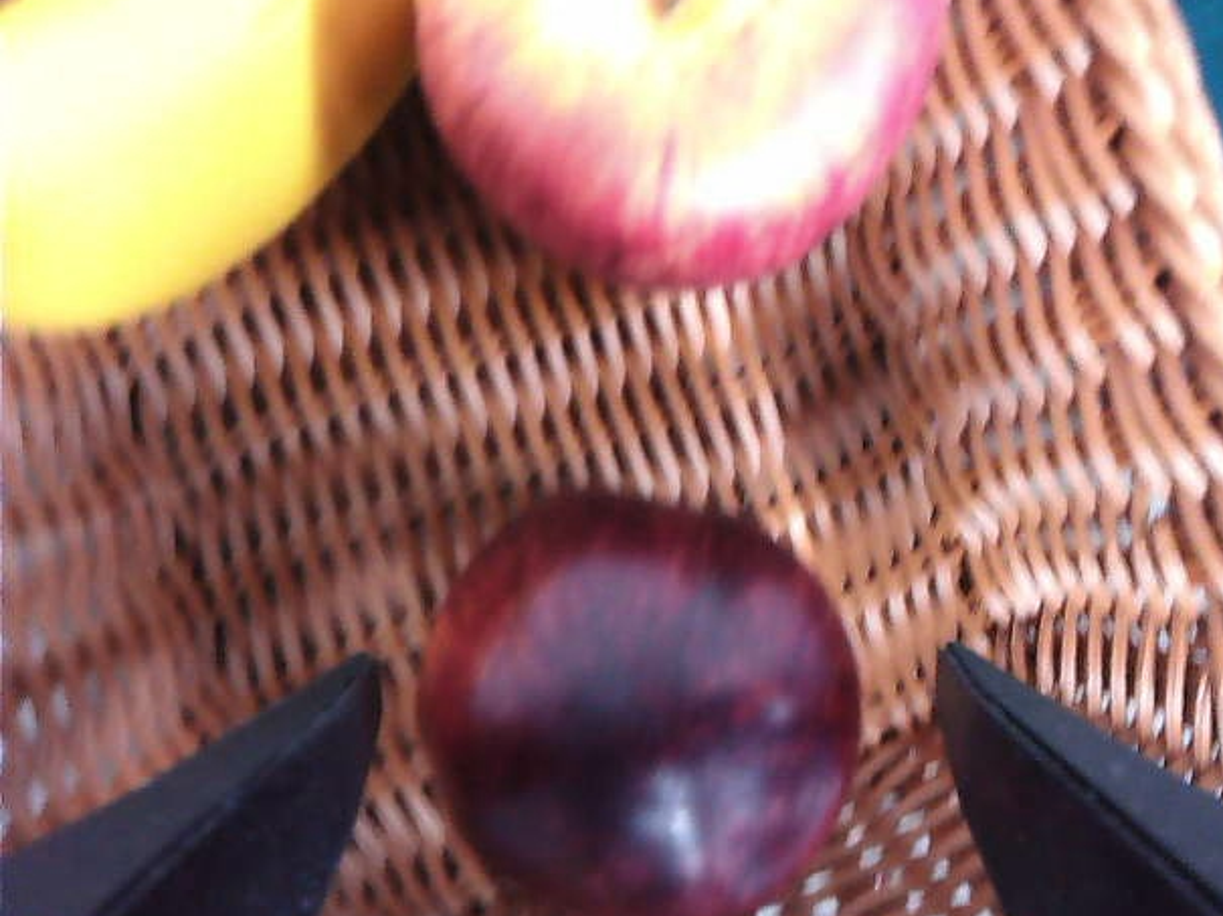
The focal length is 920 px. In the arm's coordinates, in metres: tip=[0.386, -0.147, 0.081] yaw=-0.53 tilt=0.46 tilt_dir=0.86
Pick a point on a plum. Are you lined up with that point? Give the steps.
Plum: at (643, 712)
Spot straight below the gripper: (669, 674)
Error right in the picture: about -0.004 m
Error up in the picture: about -0.003 m
Picture right, in the arm's axes = (cos(yaw), sin(yaw)) = (cos(-0.53), sin(-0.53)) = (0.863, -0.506)
Picture up, in the arm's axes = (-sin(yaw), cos(yaw)) = (0.506, 0.863)
Move = error right * picture right + error up * picture up = -0.004 * (0.863, -0.506) + (-0.003) * (0.506, 0.863) = (-0.005, -0.001) m
Target = tip + move = (0.386, -0.147) + (-0.005, -0.001) = (0.381, -0.148) m
Length of the move = sqrt((-0.005)^2 + (-0.001)^2) = 0.005 m
Lined up (within 0.02 m)? 0.005 < 0.02, so yes
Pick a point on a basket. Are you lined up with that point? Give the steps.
Basket: at (1052, 433)
Spot straight below the gripper: (669, 674)
Error right in the picture: about 0.065 m
Error up in the picture: about 0.034 m
Picture right, in the arm's axes = (cos(yaw), sin(yaw)) = (cos(-0.53), sin(-0.53)) = (0.863, -0.506)
Picture up, in the arm's axes = (-sin(yaw), cos(yaw)) = (0.506, 0.863)
Move = error right * picture right + error up * picture up = 0.065 * (0.863, -0.506) + 0.034 * (0.506, 0.863) = (0.073, -0.004) m
Target = tip + move = (0.386, -0.147) + (0.073, -0.004) = (0.459, -0.151) m
Length of the move = sqrt(0.073^2 + (-0.004)^2) = 0.073 m
Lined up (within 0.02 m)? 0.073 >= 0.02, so no
